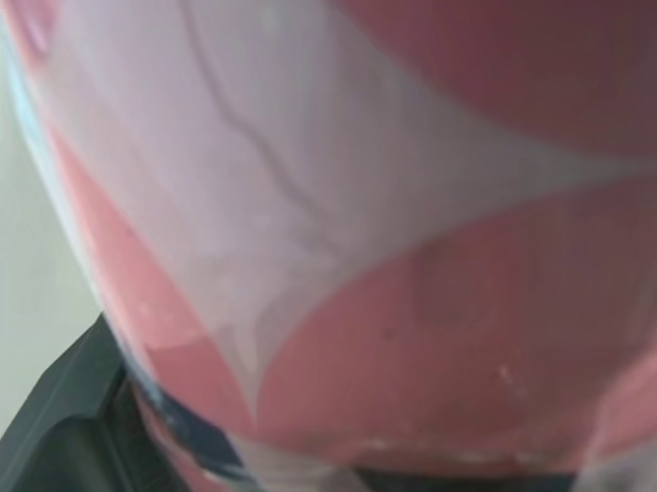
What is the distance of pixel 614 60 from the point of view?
48 mm

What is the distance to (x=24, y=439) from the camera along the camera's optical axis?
5.8 cm

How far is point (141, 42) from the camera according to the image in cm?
5.0

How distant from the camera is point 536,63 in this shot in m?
0.045

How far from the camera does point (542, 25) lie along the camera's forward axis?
4.5 centimetres

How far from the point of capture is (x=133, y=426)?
64 millimetres

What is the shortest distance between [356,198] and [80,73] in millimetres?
34

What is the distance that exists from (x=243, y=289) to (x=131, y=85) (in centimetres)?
2.3

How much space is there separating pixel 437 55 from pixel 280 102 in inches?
0.56

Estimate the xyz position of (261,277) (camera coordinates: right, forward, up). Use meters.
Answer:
(-0.006, 0.046, -0.003)

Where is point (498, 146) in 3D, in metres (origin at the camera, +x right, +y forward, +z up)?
(0.016, 0.046, 0.009)

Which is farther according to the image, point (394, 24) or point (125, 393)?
point (125, 393)

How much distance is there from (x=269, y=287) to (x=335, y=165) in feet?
0.040

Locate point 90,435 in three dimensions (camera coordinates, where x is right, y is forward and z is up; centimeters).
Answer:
(-2.8, 6.1, -2.2)

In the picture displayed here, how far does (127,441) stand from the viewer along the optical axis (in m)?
0.064

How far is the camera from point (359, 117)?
1.76 inches

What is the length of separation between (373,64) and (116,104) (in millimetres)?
26

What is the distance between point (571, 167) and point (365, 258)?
0.86 inches

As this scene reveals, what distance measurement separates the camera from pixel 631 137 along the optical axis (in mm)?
51
